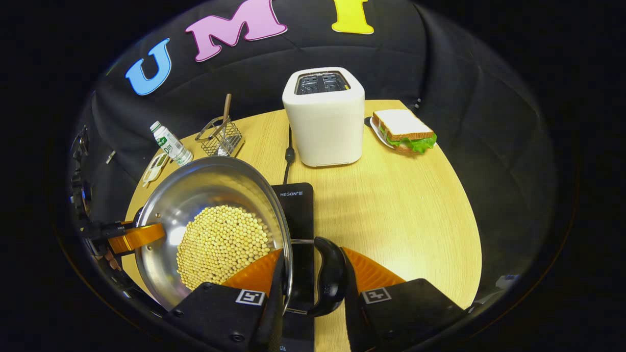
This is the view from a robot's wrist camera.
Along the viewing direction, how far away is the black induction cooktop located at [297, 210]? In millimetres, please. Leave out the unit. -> 221
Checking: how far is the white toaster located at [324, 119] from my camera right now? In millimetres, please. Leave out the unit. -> 222
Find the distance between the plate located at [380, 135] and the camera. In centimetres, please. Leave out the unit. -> 33.1
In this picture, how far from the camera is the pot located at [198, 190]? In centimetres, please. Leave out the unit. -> 20.2
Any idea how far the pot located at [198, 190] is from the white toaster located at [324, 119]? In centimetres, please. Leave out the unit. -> 22.3
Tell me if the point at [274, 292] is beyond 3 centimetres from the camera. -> Yes
